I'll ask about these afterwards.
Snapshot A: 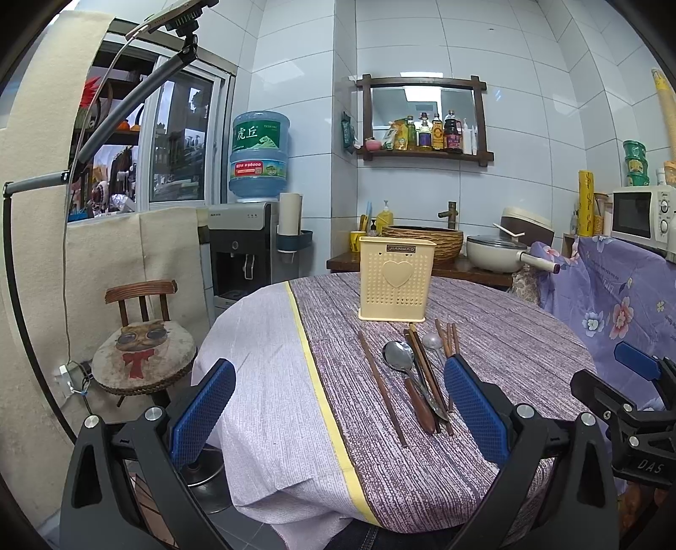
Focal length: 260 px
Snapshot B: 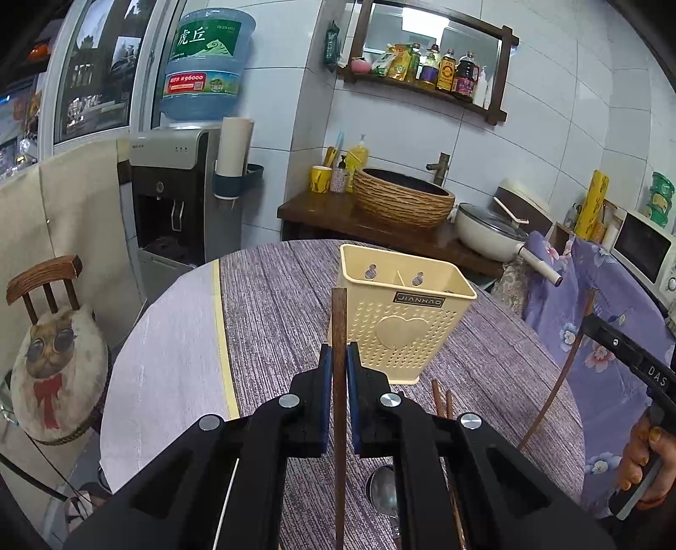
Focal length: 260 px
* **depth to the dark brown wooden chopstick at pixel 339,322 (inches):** 4.8
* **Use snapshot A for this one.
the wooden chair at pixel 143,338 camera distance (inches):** 21.9
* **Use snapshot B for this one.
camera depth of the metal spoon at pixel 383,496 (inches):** 7.1
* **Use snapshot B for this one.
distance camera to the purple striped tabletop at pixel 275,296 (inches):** 16.5
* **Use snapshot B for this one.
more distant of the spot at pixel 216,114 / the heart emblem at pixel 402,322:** spot at pixel 216,114
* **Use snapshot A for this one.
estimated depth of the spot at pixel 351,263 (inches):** 42.8
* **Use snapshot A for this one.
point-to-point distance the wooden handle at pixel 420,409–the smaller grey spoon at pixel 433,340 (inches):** 6.5
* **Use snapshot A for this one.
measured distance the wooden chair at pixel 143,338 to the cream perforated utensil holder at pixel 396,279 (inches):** 26.4
